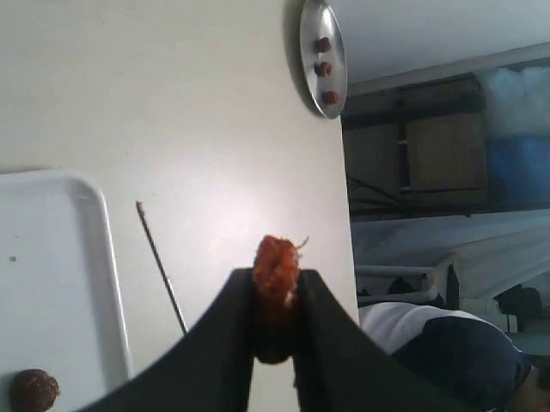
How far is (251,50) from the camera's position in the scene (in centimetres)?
55.2

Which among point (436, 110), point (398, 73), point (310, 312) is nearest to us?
point (310, 312)

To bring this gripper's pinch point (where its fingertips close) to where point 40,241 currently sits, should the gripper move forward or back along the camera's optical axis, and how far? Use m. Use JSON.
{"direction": "forward", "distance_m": 0.169}

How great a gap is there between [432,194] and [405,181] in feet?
0.800

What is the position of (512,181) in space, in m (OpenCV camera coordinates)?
(1.830, -0.037, 3.265)

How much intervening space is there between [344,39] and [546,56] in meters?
0.622

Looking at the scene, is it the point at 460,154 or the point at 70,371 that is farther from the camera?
the point at 460,154

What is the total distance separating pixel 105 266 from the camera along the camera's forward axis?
12.81 inches

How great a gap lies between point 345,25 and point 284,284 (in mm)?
884

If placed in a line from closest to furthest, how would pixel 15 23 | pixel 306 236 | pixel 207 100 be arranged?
pixel 15 23 < pixel 207 100 < pixel 306 236

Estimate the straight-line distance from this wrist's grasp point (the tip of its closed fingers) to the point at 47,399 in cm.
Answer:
22.5

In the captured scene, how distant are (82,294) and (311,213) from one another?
41.5cm

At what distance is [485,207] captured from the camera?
2135 mm

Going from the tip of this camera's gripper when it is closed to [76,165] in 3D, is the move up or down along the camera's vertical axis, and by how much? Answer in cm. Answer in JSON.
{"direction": "up", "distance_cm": 4.8}

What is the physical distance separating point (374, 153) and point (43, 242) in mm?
3293

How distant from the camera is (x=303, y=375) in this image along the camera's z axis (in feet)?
0.313

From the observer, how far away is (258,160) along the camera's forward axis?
0.544 meters

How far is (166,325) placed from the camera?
0.383 meters

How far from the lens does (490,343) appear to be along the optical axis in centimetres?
100.6

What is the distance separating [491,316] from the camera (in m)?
1.824

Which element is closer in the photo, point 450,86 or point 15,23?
point 15,23

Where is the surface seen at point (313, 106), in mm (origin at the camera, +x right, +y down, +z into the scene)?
(68, -136, 714)

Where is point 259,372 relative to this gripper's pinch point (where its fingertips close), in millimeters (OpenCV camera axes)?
(-18, 189, 387)

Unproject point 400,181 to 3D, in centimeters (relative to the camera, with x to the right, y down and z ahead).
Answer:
(109.7, -4.2, 364.2)

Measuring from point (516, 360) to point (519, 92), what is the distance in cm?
287.5

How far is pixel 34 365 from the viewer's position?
0.279 metres

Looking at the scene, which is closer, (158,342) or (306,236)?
(158,342)
